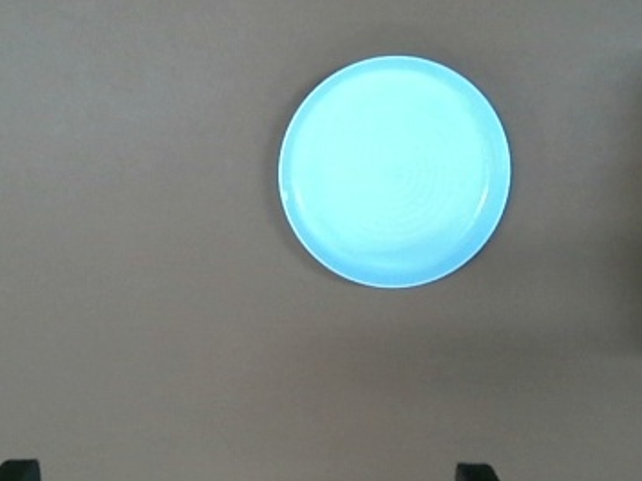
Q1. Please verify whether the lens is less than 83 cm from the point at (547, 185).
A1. Yes.

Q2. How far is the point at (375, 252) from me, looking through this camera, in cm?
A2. Approx. 58.8 cm.

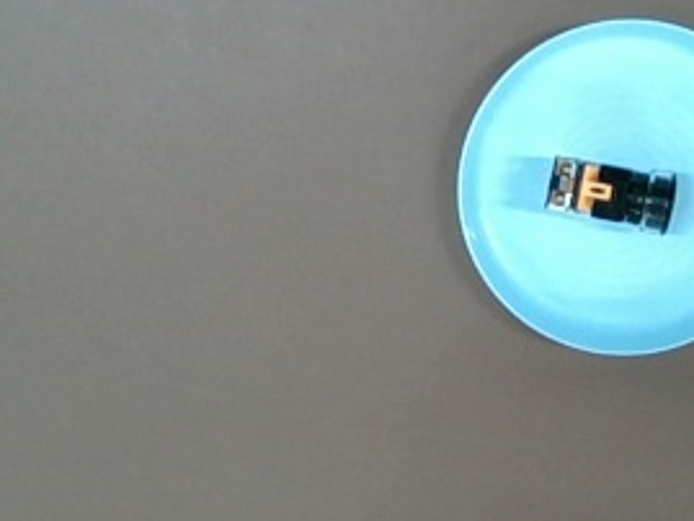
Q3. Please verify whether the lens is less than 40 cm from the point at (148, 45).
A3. No.

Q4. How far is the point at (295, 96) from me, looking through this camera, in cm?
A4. Approx. 57.5 cm.

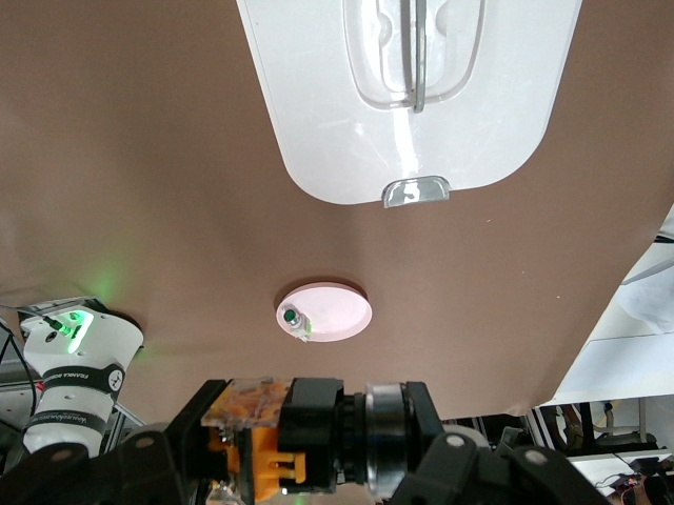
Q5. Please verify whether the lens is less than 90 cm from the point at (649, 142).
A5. Yes.

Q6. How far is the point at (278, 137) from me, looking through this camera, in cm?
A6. Approx. 35.1 cm.

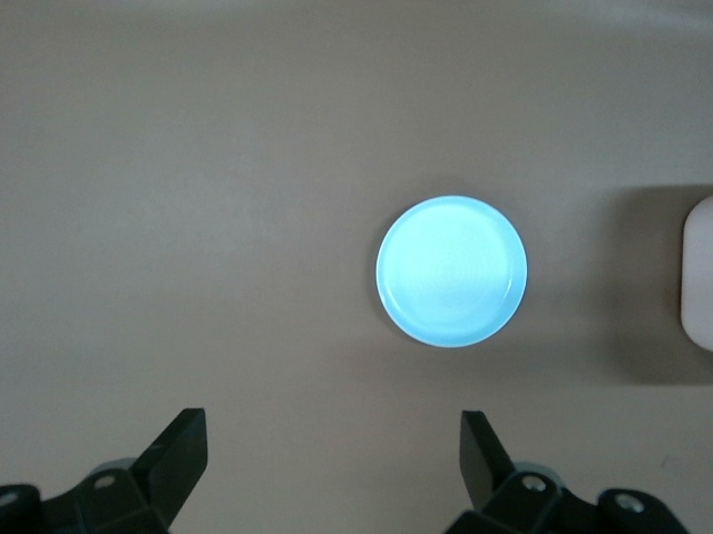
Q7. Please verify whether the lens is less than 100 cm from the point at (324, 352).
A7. Yes.

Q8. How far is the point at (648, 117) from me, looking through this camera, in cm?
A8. Approx. 54.2 cm.

